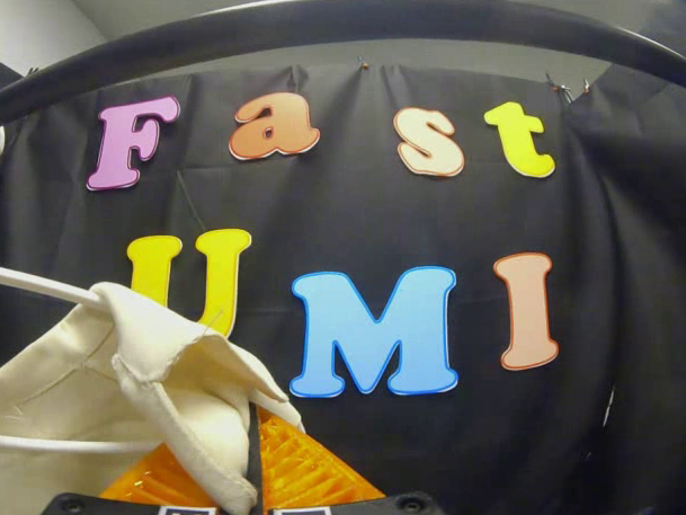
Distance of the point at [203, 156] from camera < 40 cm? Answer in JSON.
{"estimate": false}
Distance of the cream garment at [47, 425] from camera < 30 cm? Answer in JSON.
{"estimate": true}
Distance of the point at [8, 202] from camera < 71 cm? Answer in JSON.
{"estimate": false}
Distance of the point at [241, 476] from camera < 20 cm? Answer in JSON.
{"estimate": true}
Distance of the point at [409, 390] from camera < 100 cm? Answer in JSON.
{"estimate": true}
